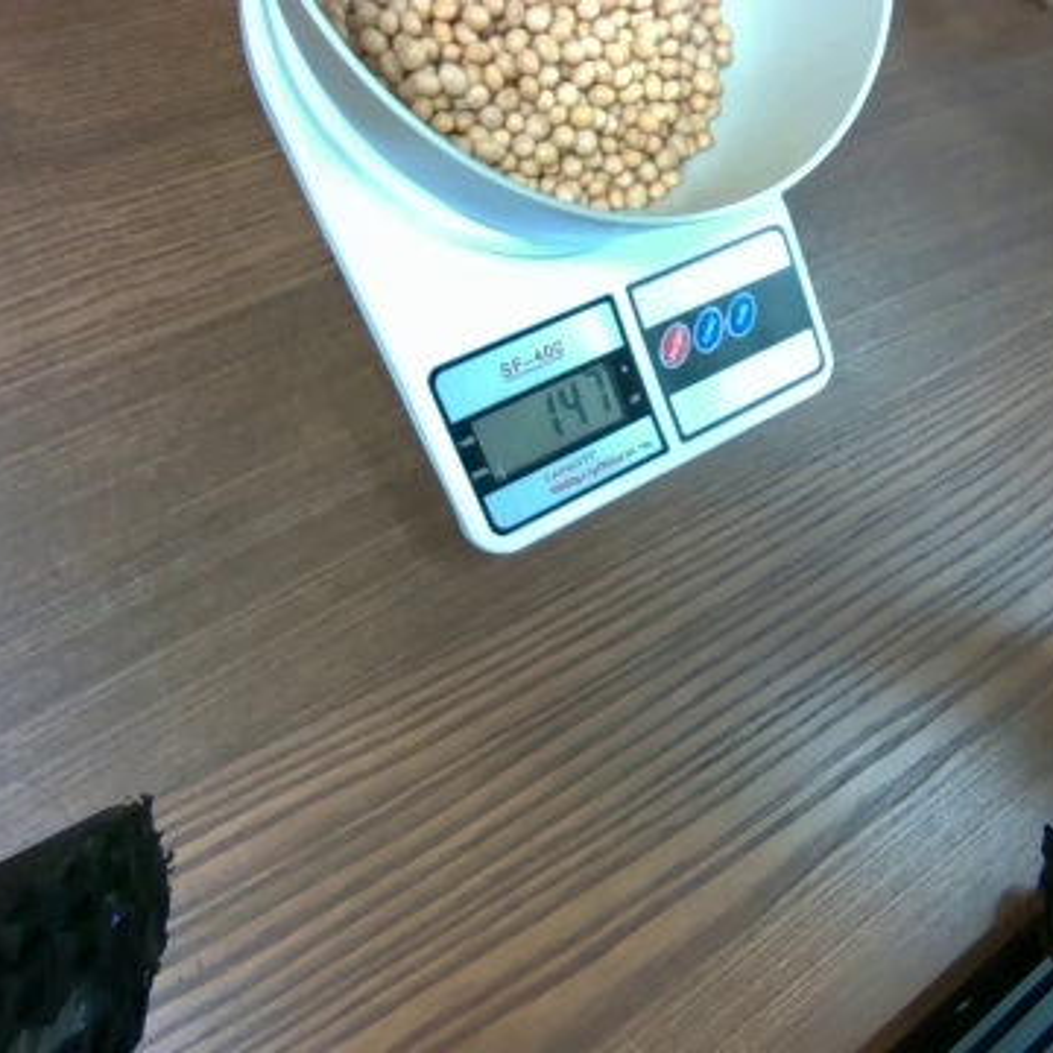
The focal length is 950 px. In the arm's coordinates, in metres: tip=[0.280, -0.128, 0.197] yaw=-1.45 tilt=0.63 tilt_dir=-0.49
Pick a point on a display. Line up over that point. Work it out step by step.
Display: pixel (571, 410)
Spot straight below the gripper: (358, 667)
Gap right in the image: about 0.061 m
Gap up in the image: about 0.080 m
Image right, in the arm's axes = (cos(yaw), sin(yaw)) = (cos(-1.45), sin(-1.45)) = (0.121, -0.993)
Image up, in the arm's axes = (-sin(yaw), cos(yaw)) = (0.993, 0.121)
Move = gap right * image right + gap up * image up = 0.061 * (0.121, -0.993) + 0.080 * (0.993, 0.121) = (0.087, -0.051) m
New position = tip + move = (0.280, -0.128) + (0.087, -0.051) = (0.367, -0.179) m
Distance to move = sqrt(0.087^2 + (-0.051)^2) = 0.101 m
Lined up already (within 0.02 m)? 0.101 >= 0.02, so no
